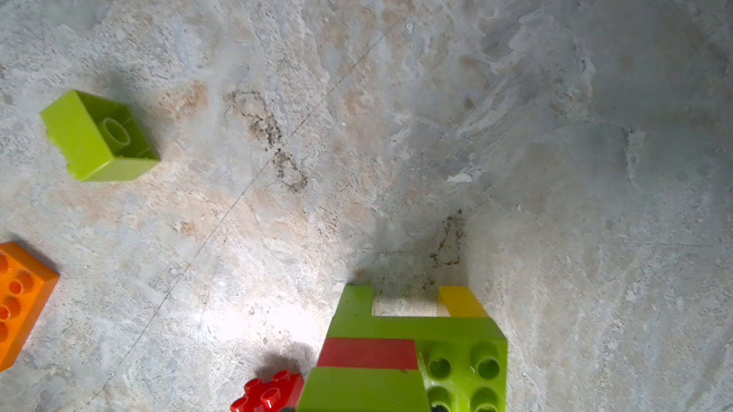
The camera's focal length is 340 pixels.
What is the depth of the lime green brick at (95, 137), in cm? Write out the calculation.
Physical size ≈ 3.4 cm
Edges: (65, 157), (131, 116)
Apparent size = √((131 − 65)² + (157 − 116)²) = 78 px
Distance = focal length × physical size ÷ apparent size = 340 × 3.4 ÷ 78 = 14.8 cm
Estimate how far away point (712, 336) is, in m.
0.178
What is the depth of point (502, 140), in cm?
16.7
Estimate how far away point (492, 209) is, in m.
0.172
